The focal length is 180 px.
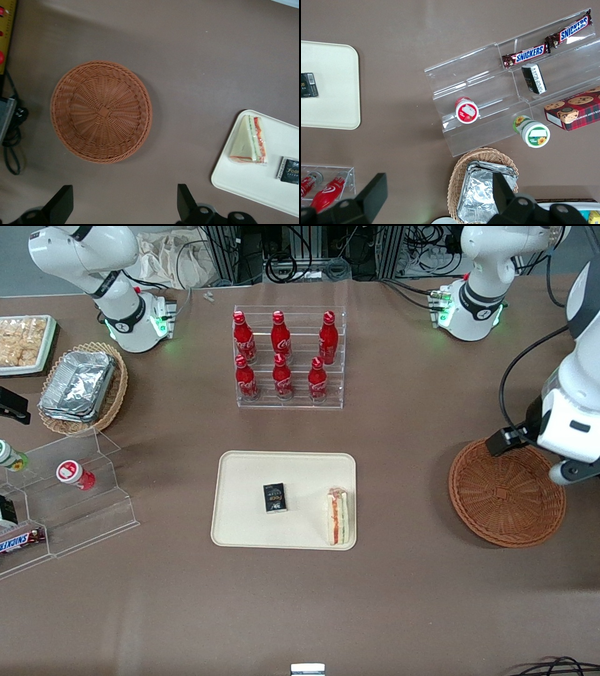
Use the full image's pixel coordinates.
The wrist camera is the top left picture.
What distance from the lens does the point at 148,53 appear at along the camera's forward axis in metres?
0.510

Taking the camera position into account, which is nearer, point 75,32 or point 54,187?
point 75,32

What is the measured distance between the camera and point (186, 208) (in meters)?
0.115

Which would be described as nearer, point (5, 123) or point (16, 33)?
point (5, 123)

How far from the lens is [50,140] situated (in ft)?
1.810

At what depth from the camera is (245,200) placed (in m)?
0.542

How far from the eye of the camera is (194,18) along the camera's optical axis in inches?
19.44

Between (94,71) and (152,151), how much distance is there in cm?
28.1

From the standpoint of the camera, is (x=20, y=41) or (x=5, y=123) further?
(x=20, y=41)

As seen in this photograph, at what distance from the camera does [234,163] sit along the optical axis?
531 mm

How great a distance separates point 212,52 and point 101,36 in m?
0.313

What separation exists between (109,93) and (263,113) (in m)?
0.441

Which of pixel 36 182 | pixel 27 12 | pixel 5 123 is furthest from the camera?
pixel 36 182

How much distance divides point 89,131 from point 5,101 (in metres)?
0.233

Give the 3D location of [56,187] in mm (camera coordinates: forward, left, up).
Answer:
(566, 294, -230)

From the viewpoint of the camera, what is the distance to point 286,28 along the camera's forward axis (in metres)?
0.485

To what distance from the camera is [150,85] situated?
51.9cm

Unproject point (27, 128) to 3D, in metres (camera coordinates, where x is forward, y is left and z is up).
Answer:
(0.550, 0.376, -0.042)

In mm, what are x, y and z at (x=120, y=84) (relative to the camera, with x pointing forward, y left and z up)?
(515, 88, 86)

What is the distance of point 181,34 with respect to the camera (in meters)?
0.500

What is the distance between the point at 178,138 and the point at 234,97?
19.8 centimetres

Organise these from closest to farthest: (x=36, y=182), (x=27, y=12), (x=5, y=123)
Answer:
1. (x=5, y=123)
2. (x=27, y=12)
3. (x=36, y=182)

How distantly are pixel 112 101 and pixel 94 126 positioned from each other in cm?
9.0
